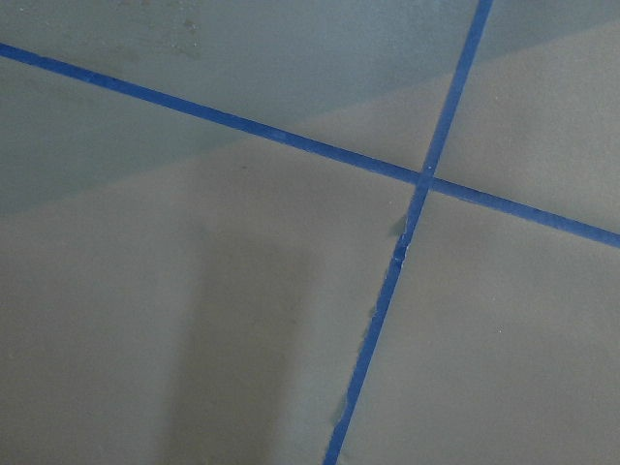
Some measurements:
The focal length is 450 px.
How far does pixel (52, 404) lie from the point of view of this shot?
around 375 millimetres

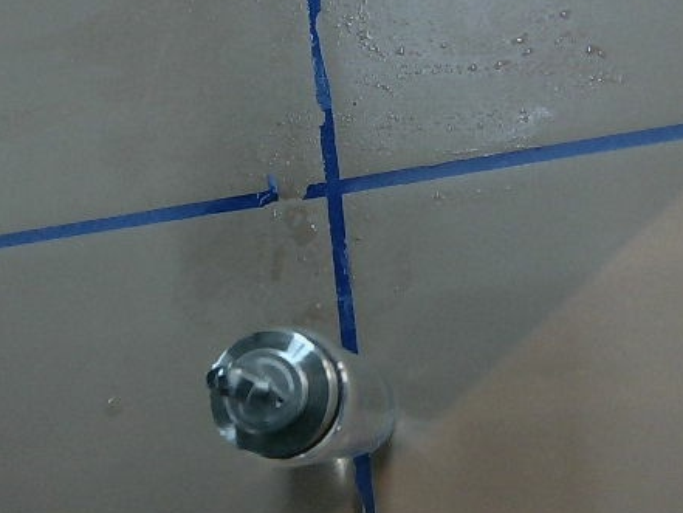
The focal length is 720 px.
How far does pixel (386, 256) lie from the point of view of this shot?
around 460 millimetres

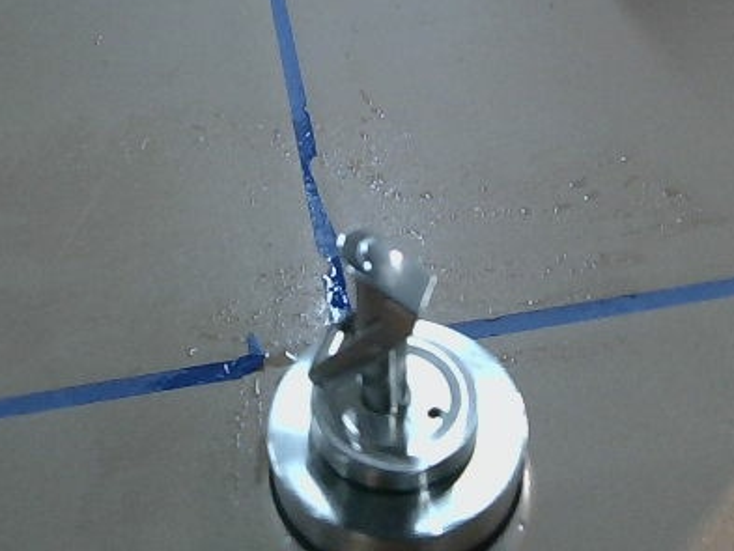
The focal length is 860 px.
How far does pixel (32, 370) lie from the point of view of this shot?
around 379 millimetres

